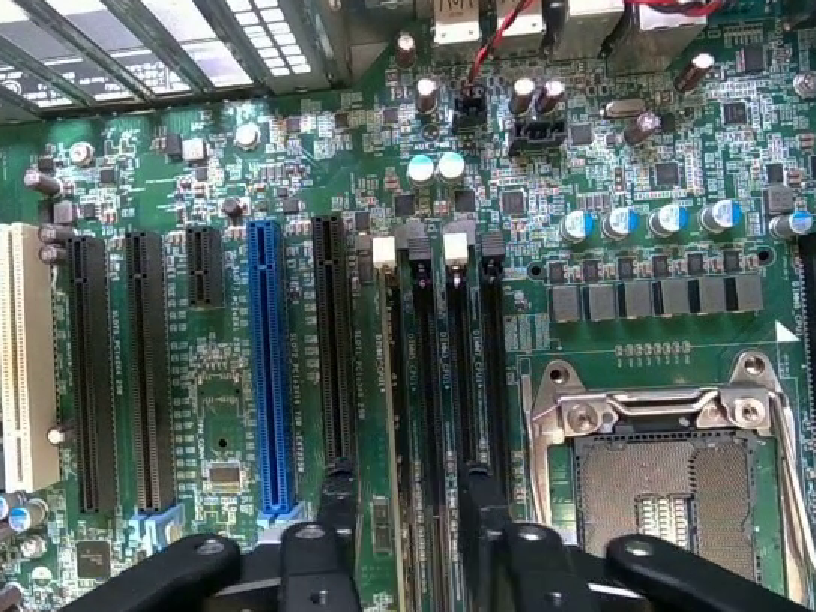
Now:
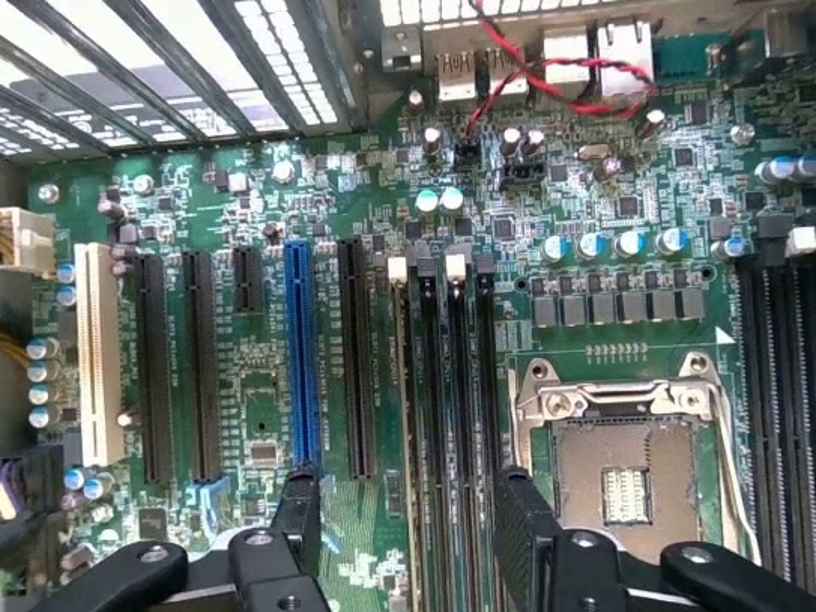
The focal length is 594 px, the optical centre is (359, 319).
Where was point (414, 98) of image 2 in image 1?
[404, 43]
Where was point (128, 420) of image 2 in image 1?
[60, 436]
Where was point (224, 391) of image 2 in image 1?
[178, 401]
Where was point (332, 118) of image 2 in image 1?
[305, 68]
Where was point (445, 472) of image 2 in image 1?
[444, 500]
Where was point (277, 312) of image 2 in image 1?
[240, 305]
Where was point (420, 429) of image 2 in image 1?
[412, 446]
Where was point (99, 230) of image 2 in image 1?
[30, 208]
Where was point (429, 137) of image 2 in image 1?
[423, 90]
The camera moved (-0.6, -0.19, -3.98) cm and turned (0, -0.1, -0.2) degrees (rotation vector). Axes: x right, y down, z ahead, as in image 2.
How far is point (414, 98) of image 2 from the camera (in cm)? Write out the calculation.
Same point in image 1: (404, 43)
Lens distortion: small
Without the rotation = (404, 43) rotated by (0, 0.1, 0.2) degrees = (406, 43)
Disparity in y = 43 − 98 = -55 px
Pixels from centre = 43 − 319 = -276 px
Depth = (focal length × move down − pixels from centre × move ahead) / disparity = (594 × (-0.19) − (-276) × (-3.98)) / (-55) = (-112.86 − 1098.48) / (-55) = -1211.34 / (-55) = 22.0 cm
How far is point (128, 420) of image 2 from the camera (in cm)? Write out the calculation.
Same point in image 1: (60, 436)
Lens distortion: small
Without the rotation = (60, 436) rotated by (0, 0.1, 0.2) degrees = (61, 435)
Disparity in x = 61 − 128 = -67 px
Pixels from centre = 61 − 359 = -298 px
Depth = (focal length × move right − pixels from centre × move ahead) / disparity = (594 × (-0.6) − (-298) × (-3.98)) / (-67) = (-356.4 − 1186.04) / (-67) = -1542.44 / (-67) = 23.0 cm
